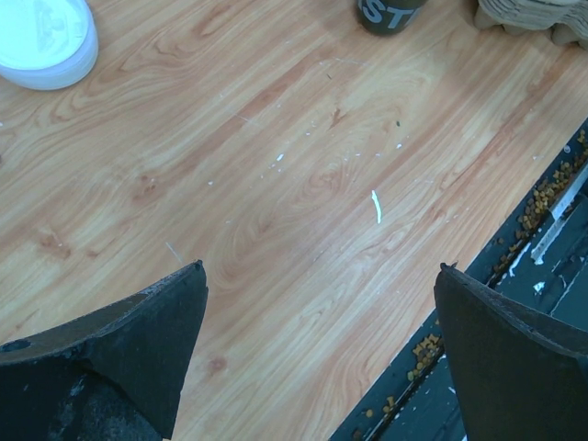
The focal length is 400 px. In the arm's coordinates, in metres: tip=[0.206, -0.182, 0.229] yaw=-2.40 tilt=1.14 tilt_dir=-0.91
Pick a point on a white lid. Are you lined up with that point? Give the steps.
White lid: pixel (28, 32)
Spot straight below the gripper: (278, 301)
Error right in the image ≈ -0.213 m
Error up in the image ≈ 0.207 m
Image right, in the arm's axes = (cos(yaw), sin(yaw)) = (cos(-2.40), sin(-2.40)) = (-0.737, -0.675)
Image up, in the arm's axes = (-sin(yaw), cos(yaw)) = (0.675, -0.737)
Move = error right · image right + error up · image up = -0.213 · (-0.737, -0.675) + 0.207 · (0.675, -0.737) = (0.297, -0.009) m
Target = tip + move = (0.206, -0.182) + (0.297, -0.009) = (0.503, -0.191) m
Length of the move = √(0.297² + (-0.009)²) = 0.297 m
Lined up (within 0.02 m)? 0.297 ≥ 0.02, so no
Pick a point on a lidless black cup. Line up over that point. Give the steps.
Lidless black cup: pixel (383, 18)
Spot straight below the gripper: (278, 301)
Error right in the image ≈ 0.094 m
Error up in the image ≈ 0.283 m
Image right, in the arm's axes = (cos(yaw), sin(yaw)) = (cos(-2.40), sin(-2.40)) = (-0.737, -0.675)
Image up, in the arm's axes = (-sin(yaw), cos(yaw)) = (0.675, -0.737)
Move = error right · image right + error up · image up = 0.094 · (-0.737, -0.675) + 0.283 · (0.675, -0.737) = (0.122, -0.272) m
Target = tip + move = (0.206, -0.182) + (0.122, -0.272) = (0.328, -0.454) m
Length of the move = √(0.122² + (-0.272)²) = 0.298 m
Lined up to begin with (within 0.02 m)? 0.298 ≥ 0.02, so no
